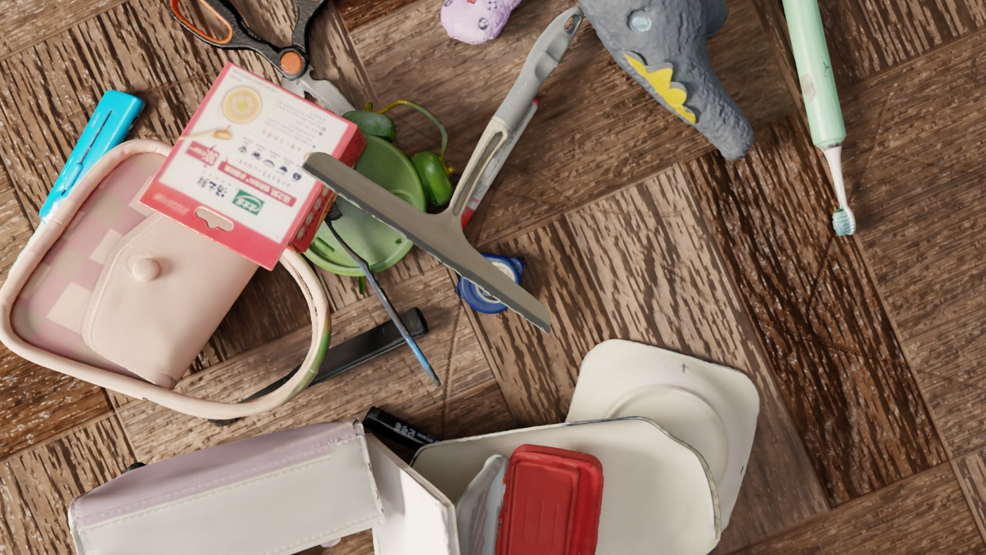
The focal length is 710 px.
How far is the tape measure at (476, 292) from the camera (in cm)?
61.4
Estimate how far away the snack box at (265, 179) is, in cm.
53.5
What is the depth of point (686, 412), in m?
0.592
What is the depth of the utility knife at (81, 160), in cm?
63.2
